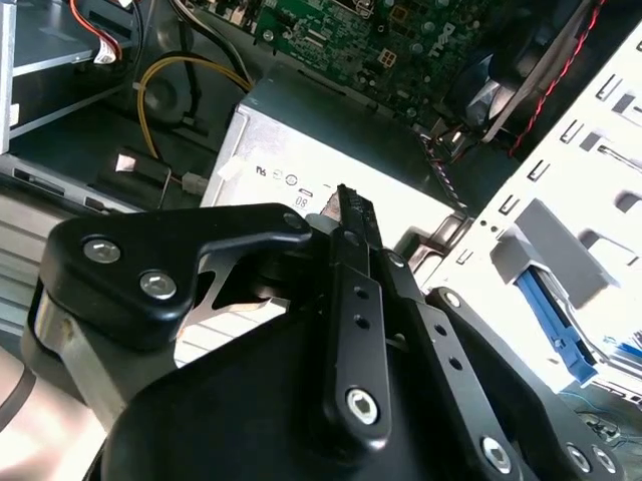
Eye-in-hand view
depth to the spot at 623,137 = 346 millimetres
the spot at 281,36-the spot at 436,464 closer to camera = The spot at 436,464
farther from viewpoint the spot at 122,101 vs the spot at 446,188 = The spot at 122,101
